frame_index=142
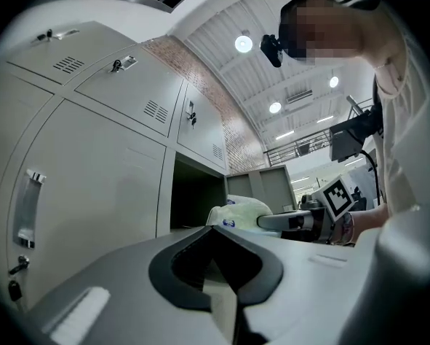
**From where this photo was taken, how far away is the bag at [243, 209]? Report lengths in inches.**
8.8 inches

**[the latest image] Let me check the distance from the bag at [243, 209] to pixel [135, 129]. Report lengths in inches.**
11.7 inches

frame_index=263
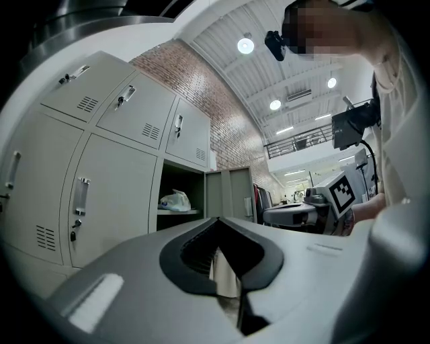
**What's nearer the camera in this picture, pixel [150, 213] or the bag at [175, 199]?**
Pixel [150, 213]

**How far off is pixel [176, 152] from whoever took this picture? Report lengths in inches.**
18.0 inches

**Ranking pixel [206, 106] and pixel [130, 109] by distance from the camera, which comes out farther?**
Pixel [206, 106]

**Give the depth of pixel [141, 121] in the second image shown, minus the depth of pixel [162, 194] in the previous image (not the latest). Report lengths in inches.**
4.9 inches

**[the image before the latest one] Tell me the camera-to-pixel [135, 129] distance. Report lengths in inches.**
7.9 inches

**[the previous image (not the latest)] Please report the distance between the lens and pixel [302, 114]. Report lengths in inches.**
150.8 inches

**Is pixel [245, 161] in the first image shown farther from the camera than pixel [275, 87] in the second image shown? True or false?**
False

